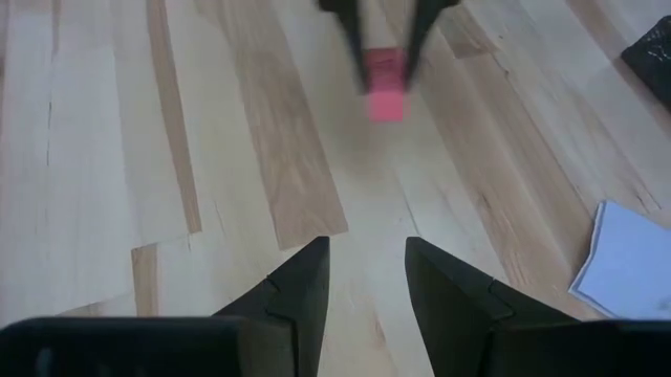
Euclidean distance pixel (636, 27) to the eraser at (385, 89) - 0.29 m
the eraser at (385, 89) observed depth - 0.18 m
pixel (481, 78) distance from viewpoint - 0.28 m
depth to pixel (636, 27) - 0.31 m
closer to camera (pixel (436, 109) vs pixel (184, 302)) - Pixel (184, 302)
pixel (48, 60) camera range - 0.26 m
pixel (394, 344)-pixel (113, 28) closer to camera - Pixel (394, 344)
